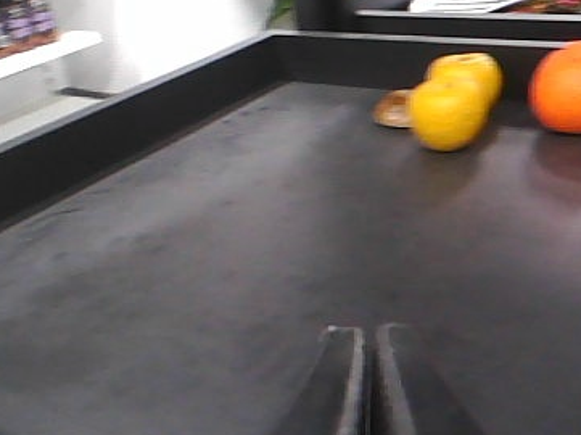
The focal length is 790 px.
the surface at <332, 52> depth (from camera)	110.2 centimetres
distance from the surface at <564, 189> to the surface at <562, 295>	18.1 centimetres
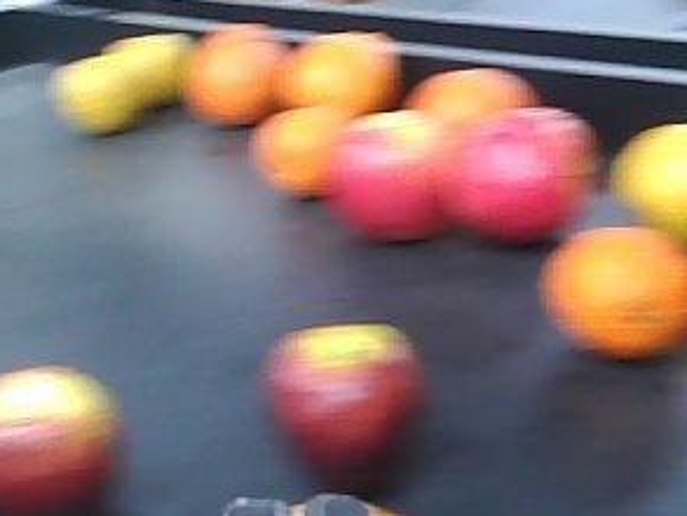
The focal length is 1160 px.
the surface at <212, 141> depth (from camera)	114.6 centimetres
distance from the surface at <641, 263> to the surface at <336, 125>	36.0 centimetres
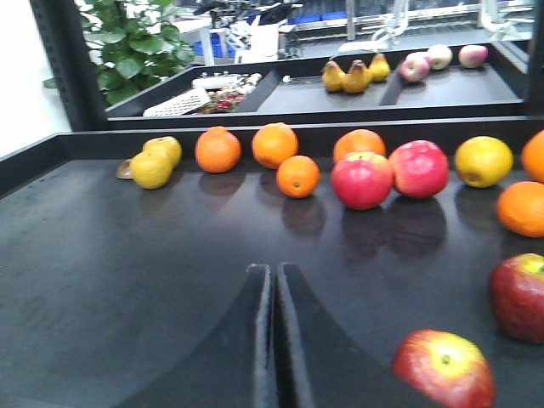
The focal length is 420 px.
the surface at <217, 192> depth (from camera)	83.1 centimetres
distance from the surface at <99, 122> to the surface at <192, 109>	28.1 centimetres
